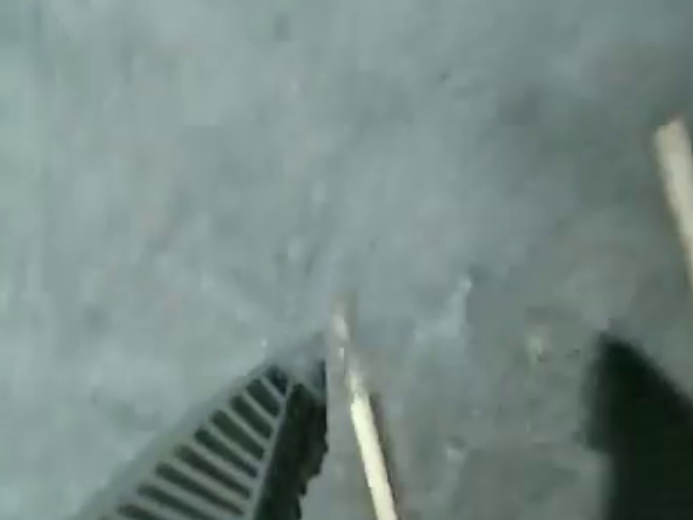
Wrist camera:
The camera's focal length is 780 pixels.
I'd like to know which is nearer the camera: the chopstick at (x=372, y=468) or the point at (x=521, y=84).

the point at (x=521, y=84)

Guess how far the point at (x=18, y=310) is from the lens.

21.9 centimetres

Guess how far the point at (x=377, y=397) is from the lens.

23.2 centimetres

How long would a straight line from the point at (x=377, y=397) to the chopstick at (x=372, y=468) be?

2.4 centimetres

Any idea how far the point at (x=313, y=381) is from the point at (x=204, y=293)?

10.8 centimetres

